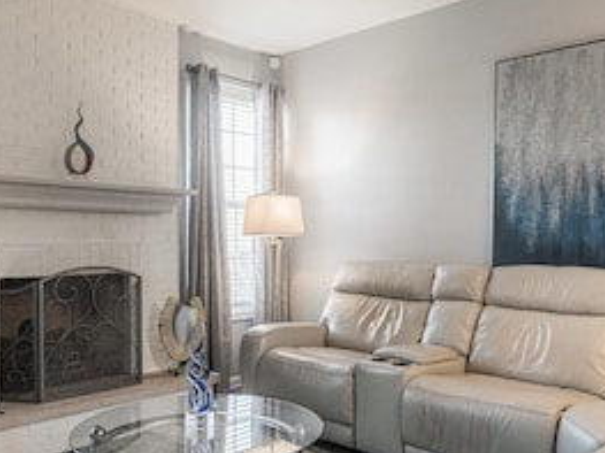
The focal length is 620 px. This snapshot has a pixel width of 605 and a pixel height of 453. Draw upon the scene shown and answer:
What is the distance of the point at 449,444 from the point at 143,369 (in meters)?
2.19

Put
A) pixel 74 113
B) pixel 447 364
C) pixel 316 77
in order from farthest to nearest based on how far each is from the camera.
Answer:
pixel 316 77
pixel 74 113
pixel 447 364

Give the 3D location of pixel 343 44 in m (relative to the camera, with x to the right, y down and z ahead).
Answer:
(0.33, -1.39, 4.82)

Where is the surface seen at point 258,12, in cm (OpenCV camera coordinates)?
(-29, -147, 433)

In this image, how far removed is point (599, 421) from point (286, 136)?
3.49 metres

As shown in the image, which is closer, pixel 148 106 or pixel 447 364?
pixel 447 364

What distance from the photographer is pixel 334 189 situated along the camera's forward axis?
4.87 meters

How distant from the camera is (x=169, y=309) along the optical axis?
4311mm

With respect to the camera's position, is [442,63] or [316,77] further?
[316,77]

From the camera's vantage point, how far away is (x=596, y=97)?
342 centimetres

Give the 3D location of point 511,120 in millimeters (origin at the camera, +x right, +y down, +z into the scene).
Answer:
(1292, -645, 3792)

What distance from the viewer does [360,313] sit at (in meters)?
4.09

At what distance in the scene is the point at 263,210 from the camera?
427 centimetres

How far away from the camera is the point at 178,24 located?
4.48m

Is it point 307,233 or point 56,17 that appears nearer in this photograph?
point 56,17

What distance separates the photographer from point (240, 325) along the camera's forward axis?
4.96 metres

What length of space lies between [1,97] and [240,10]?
1642mm

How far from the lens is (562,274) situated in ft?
11.1

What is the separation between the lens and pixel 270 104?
5144 millimetres

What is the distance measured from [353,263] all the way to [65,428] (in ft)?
7.04

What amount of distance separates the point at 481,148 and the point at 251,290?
2.17m

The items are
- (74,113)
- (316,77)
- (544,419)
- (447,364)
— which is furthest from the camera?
(316,77)

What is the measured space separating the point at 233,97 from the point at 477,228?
7.31ft
